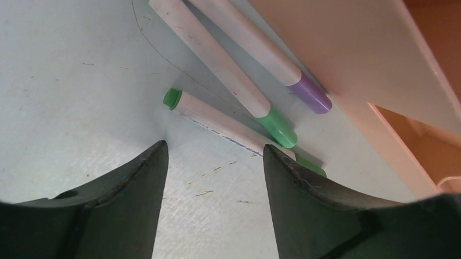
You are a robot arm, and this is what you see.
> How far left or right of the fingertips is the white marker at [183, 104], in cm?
1.6 cm to the left
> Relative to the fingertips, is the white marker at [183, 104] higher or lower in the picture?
higher
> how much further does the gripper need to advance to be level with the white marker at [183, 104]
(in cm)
1.3 cm
